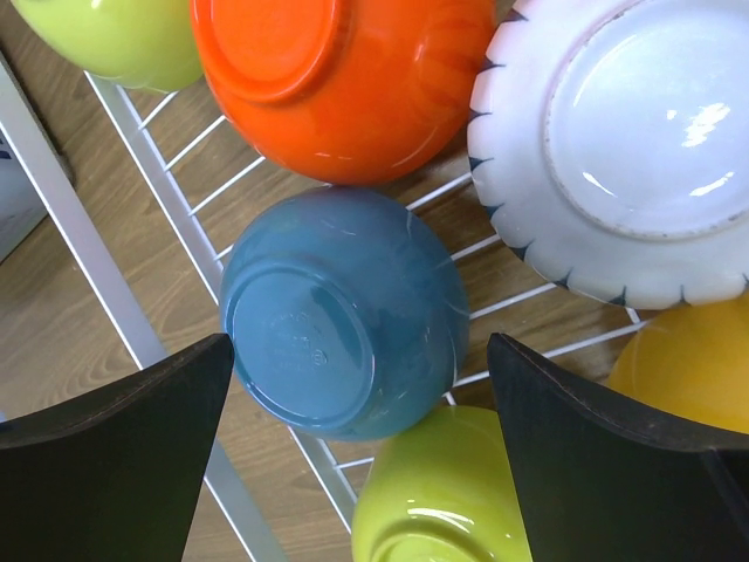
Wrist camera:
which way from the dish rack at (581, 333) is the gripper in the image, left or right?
Left

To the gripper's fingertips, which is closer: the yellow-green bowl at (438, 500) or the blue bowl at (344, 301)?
The blue bowl

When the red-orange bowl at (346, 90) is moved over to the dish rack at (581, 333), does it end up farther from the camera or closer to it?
Farther

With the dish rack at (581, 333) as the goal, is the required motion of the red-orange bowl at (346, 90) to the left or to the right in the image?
Right

